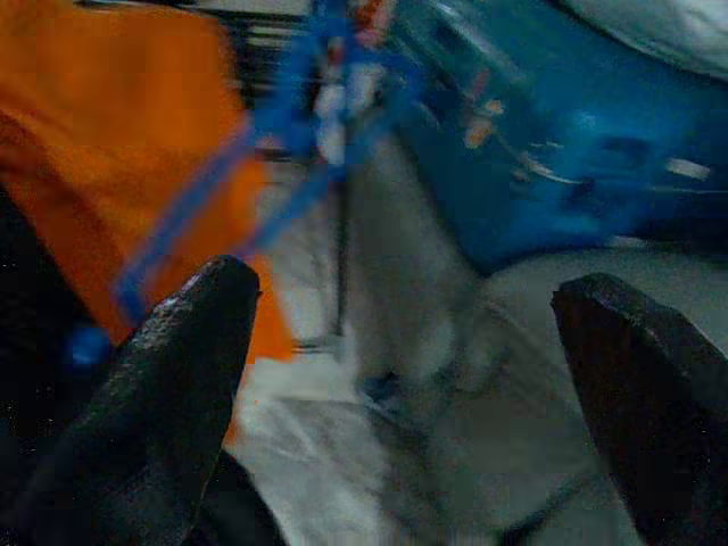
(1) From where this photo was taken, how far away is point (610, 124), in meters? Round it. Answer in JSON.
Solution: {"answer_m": 0.44}
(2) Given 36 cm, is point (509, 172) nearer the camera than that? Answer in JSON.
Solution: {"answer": false}
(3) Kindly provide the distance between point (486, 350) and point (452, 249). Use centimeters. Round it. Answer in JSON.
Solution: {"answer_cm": 16}
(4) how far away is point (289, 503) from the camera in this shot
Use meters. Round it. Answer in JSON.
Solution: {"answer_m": 0.77}
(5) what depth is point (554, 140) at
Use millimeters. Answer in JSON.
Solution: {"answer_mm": 458}
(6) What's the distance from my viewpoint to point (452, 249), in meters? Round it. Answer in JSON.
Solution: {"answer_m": 0.64}
